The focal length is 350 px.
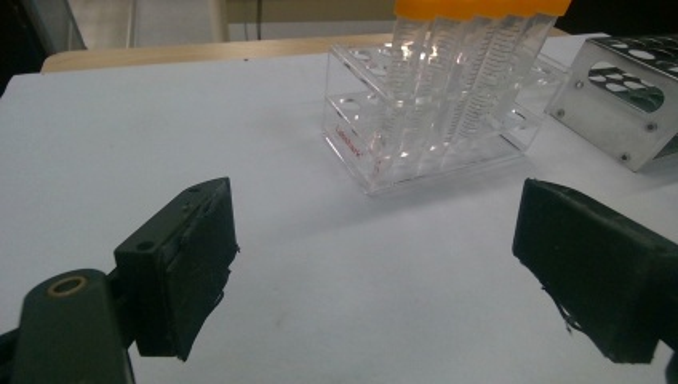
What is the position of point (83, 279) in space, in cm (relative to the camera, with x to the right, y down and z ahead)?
(-4.6, 1.6, 6.2)

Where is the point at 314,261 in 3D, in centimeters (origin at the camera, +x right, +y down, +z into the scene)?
(-1.3, 3.8, 19.3)

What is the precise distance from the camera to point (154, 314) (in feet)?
0.216

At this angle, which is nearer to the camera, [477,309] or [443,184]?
[477,309]

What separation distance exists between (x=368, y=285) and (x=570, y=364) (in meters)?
0.102

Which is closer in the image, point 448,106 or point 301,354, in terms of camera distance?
point 301,354

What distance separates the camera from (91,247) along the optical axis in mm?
184

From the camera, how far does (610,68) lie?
30.5 centimetres

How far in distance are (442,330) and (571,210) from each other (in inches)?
4.36

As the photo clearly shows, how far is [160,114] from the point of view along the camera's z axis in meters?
0.282

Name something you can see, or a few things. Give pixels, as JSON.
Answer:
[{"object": "clear plastic rack", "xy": [432, 127]}]

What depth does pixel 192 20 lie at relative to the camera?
7.674ft

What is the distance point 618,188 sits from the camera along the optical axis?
0.270 m

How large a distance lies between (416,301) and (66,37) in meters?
1.697

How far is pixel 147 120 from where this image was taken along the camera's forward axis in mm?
273

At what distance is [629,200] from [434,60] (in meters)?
0.196

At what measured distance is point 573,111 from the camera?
0.325 metres

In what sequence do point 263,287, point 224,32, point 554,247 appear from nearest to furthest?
point 554,247 < point 263,287 < point 224,32
